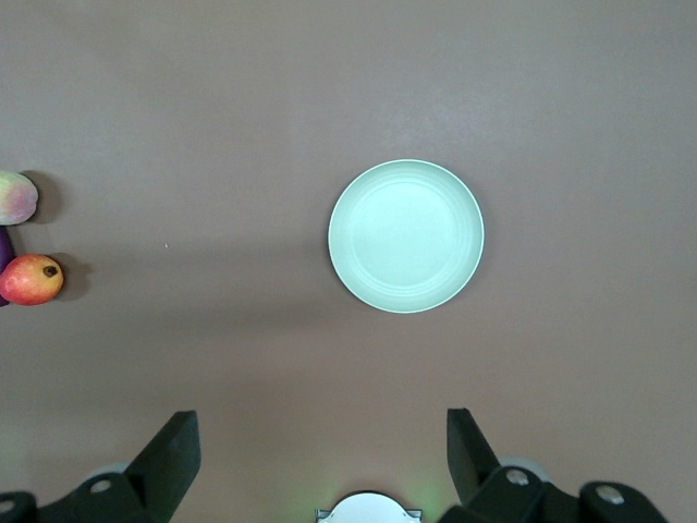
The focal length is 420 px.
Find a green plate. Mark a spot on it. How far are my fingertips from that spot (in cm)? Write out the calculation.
Where the fingertips would meet: pixel (323, 416), depth ≈ 16.4 cm
Green plate: pixel (405, 236), depth ≈ 62.8 cm
Ahead = object depth − fingertip depth = 62.8 − 16.4 = 46.4 cm
Right of the fingertips ≈ 9.2 cm
Down from the fingertips ≈ -9.9 cm
Distance = √(ahead² + right² + down²) = √(46.4² + 9.2² + (-9.9)²) = 48.3 cm
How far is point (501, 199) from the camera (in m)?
0.616
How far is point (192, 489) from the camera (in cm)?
73.9
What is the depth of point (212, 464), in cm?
72.7
